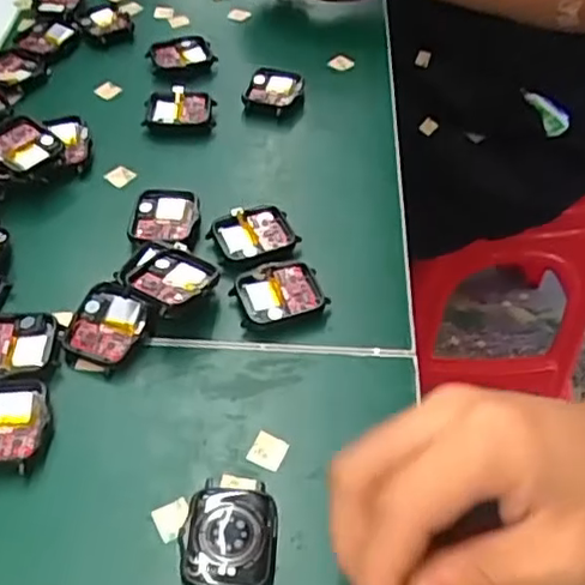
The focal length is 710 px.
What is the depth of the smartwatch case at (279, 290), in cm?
38.0
